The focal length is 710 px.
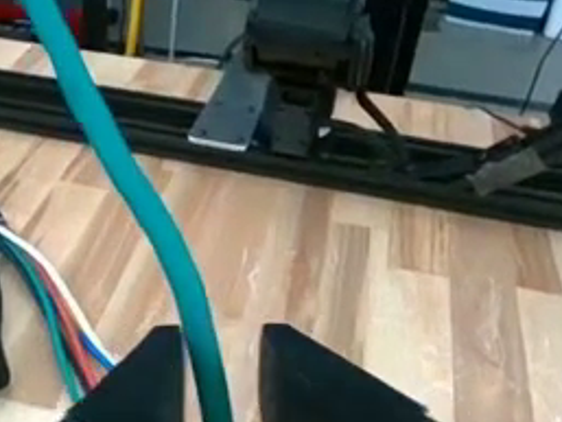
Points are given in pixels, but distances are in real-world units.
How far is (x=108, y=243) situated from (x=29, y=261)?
0.222ft

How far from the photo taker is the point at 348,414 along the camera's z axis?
0.08 meters

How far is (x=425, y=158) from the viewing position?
63.1 centimetres

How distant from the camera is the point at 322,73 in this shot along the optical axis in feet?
1.81

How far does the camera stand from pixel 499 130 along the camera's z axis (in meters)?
0.71

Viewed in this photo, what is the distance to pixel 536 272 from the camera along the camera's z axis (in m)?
0.55

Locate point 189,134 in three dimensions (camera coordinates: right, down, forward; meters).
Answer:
(-0.080, -0.065, 0.607)

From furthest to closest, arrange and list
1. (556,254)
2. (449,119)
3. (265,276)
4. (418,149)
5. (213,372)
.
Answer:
1. (449,119)
2. (418,149)
3. (556,254)
4. (265,276)
5. (213,372)

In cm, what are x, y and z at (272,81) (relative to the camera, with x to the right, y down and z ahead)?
(-1.0, -10.3, 58.0)

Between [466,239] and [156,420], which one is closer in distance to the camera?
[156,420]

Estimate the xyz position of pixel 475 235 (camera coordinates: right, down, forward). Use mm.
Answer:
(145, 19, 582)

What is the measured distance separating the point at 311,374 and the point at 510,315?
1.484ft

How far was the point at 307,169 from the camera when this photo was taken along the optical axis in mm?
604

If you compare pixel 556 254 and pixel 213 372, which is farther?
pixel 556 254

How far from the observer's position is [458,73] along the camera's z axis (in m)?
2.84

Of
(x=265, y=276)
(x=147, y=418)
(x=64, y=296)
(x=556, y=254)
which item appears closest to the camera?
(x=147, y=418)

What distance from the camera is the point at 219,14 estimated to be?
318.8 centimetres

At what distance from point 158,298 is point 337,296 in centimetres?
12.4

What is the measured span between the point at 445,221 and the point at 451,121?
16.1 centimetres

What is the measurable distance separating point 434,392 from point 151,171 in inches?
11.40

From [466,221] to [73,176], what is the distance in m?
0.32

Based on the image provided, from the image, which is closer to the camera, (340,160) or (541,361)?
(541,361)

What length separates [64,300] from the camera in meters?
0.44
